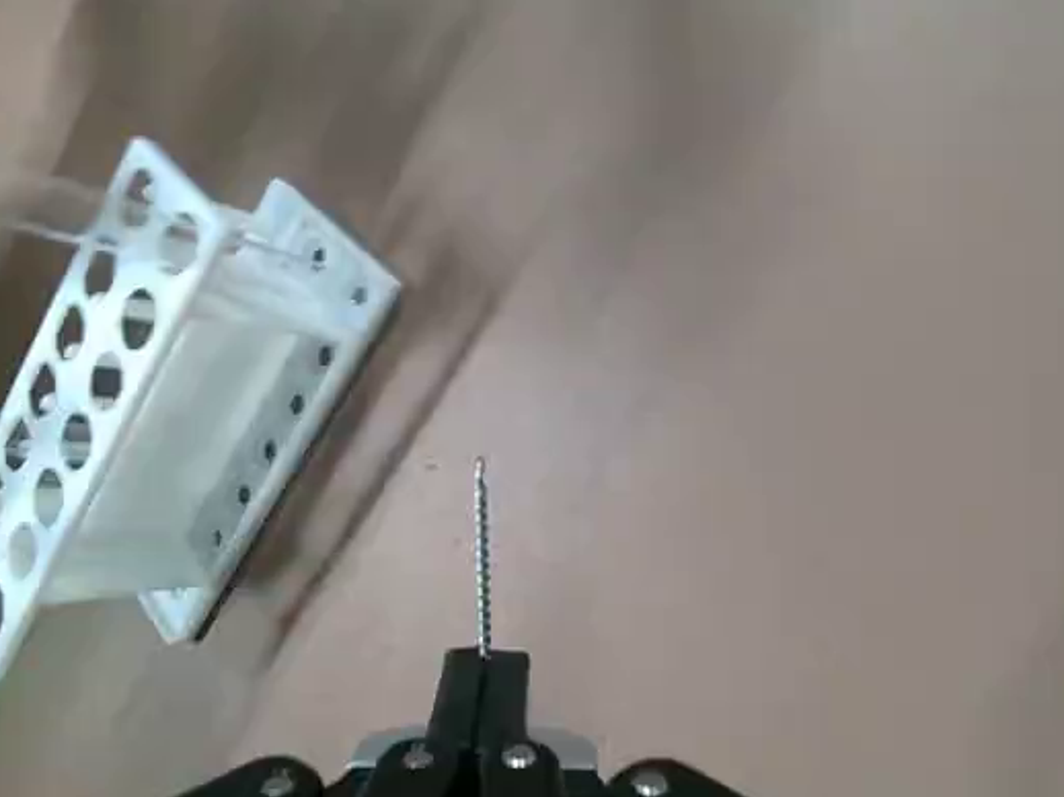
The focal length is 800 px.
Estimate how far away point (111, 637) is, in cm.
44.0
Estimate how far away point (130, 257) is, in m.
0.295
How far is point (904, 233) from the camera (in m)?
0.245
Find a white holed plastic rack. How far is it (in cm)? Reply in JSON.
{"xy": [200, 344], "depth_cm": 33.1}
